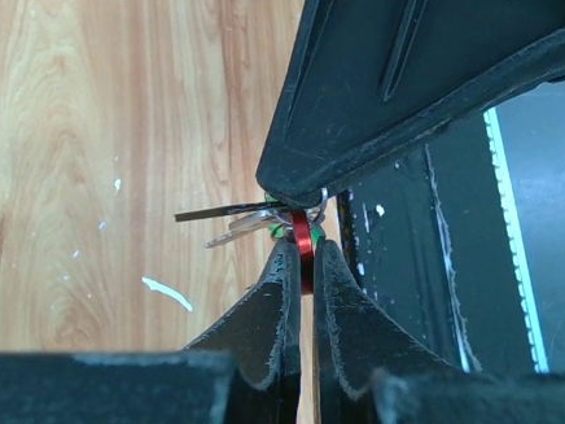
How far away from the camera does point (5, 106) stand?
0.334 m

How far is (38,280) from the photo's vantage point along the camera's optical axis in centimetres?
31.8

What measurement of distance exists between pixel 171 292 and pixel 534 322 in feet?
0.813

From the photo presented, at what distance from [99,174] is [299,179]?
0.233 metres

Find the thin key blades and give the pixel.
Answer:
[253, 223]

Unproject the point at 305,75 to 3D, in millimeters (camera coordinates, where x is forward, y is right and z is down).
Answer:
(133, 6, -33)

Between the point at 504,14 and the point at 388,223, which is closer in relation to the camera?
the point at 504,14

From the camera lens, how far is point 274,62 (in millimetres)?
382

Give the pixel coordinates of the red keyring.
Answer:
[303, 235]

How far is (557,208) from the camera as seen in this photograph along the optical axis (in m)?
0.412

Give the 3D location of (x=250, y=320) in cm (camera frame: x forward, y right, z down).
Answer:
(9.3, -0.5, 1.8)

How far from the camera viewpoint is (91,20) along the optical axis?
0.358 metres

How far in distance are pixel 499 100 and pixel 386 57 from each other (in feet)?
0.105

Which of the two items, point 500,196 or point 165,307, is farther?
point 500,196

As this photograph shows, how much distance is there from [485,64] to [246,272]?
244mm

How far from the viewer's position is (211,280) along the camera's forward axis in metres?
0.341

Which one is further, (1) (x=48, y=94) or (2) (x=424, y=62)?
(1) (x=48, y=94)

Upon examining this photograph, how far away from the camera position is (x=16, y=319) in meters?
0.312

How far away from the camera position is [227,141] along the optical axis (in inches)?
14.26
